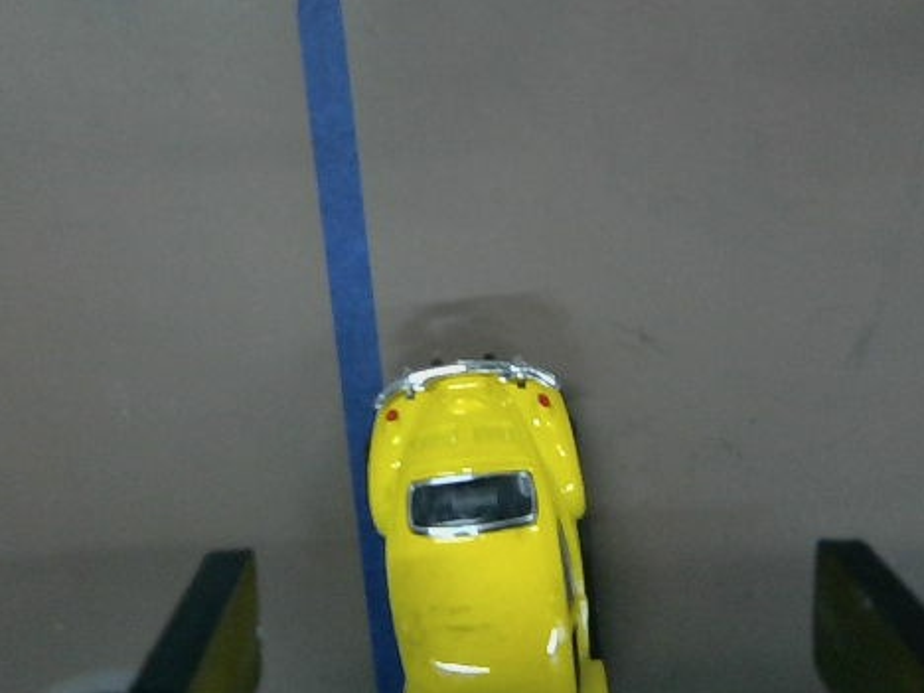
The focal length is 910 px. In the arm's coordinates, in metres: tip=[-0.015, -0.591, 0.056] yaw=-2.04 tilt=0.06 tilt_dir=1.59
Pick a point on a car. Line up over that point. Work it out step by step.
Car: at (472, 466)
Going straight down, the gripper lands at: (529, 517)
Error right in the image ≈ -0.011 m
Error up in the image ≈ 0.009 m
Image right, in the arm's axes = (cos(yaw), sin(yaw)) = (cos(-2.04), sin(-2.04)) = (-0.452, -0.892)
Image up, in the arm's axes = (-sin(yaw), cos(yaw)) = (0.892, -0.452)
Move = error right × image right + error up × image up = -0.011 × (-0.452, -0.892) + 0.009 × (0.892, -0.452) = (0.013, 0.006) m
Goal = tip + move = (-0.015, -0.591) + (0.013, 0.006) = (-0.002, -0.585) m
Distance to move = √(0.013² + 0.006²) = 0.014 m
Already lined up (within 0.02 m)? 0.014 < 0.02, so yes
